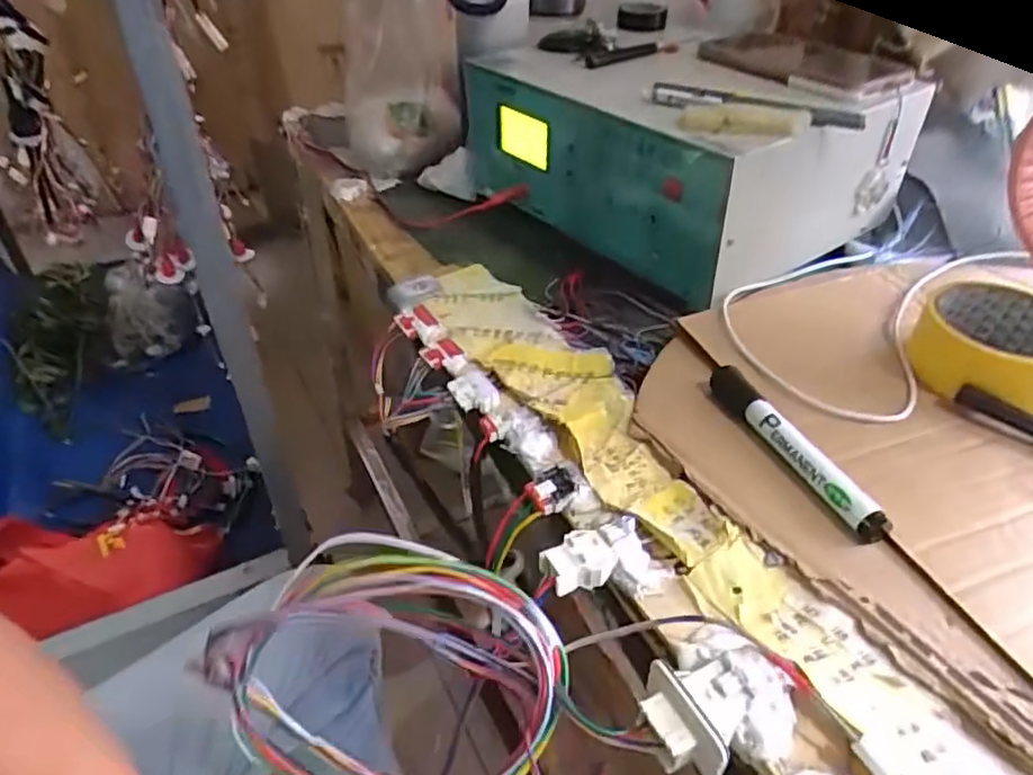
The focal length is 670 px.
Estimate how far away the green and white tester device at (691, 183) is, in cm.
60.0
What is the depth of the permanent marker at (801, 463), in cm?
37.4
